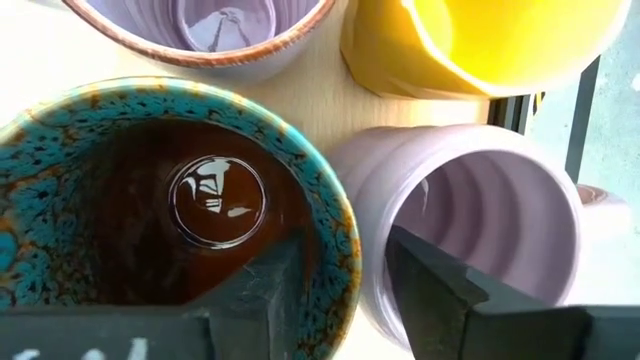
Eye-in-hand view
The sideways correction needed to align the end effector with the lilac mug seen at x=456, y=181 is 5.6 centimetres to the right.
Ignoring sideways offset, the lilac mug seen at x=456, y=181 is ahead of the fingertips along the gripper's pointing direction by 4.9 centimetres.
